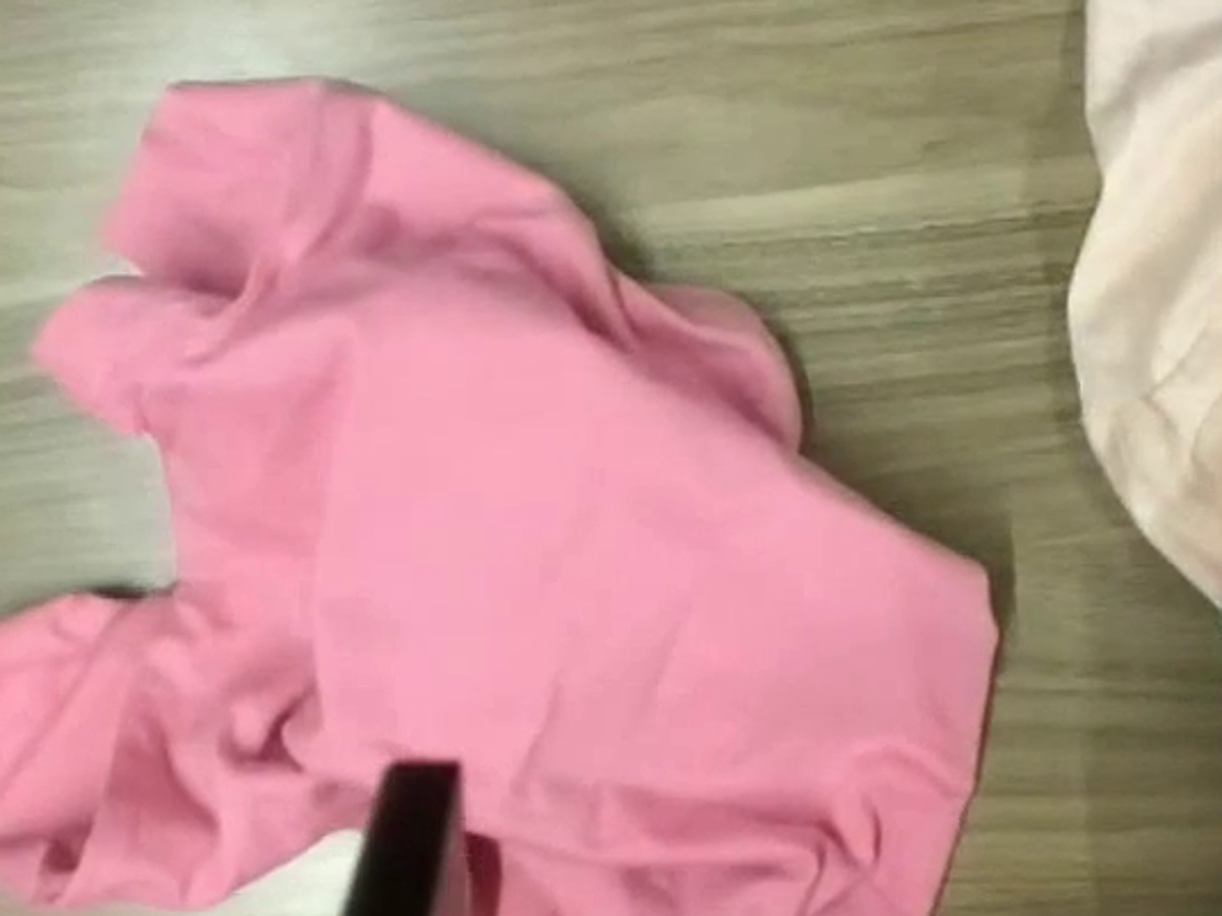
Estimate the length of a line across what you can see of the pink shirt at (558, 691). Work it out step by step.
True size ≈ 21.4 cm
Edge pixels: (165, 472), (936, 901)
Size in pixels = √((936 - 165)² + (901 - 472)²) = 882 px
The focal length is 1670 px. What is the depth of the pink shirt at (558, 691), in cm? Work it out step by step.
Distance = focal length × true size / size in pixels = 1670 × 21.4 / 882 = 40.5 cm
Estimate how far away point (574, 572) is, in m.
0.37
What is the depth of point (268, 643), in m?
0.40
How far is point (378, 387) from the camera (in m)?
0.36
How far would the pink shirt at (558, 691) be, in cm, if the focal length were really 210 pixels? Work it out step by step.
Distance = focal length × true size / size in pixels = 210 × 21.4 / 882 = 5.1 cm
